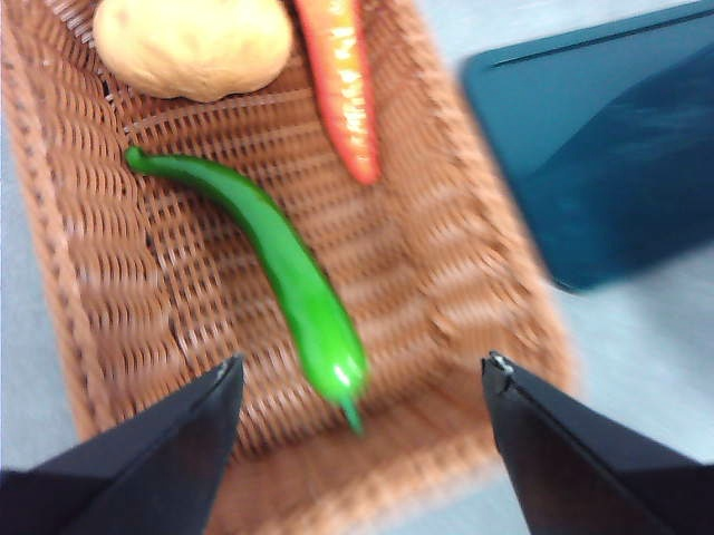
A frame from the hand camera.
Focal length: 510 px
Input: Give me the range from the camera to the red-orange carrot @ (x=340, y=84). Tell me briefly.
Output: The red-orange carrot @ (x=340, y=84) is at a depth of 260 mm.
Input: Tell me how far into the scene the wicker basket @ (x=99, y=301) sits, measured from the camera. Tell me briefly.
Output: The range from the camera to the wicker basket @ (x=99, y=301) is 201 mm.
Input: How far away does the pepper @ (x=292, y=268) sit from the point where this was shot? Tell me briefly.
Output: In this image, the depth of the pepper @ (x=292, y=268) is roughly 231 mm.
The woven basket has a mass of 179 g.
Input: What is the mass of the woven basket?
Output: The mass of the woven basket is 179 g.
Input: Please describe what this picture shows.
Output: A robotic gripper is positioned over a brown woven basket holding a long green item, a slender orange-red item and a rounded yellowish item, with a dark blue-green flat object beside it.
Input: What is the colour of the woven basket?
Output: The woven basket is brown.
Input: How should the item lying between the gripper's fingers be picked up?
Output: Gently, across its middle.
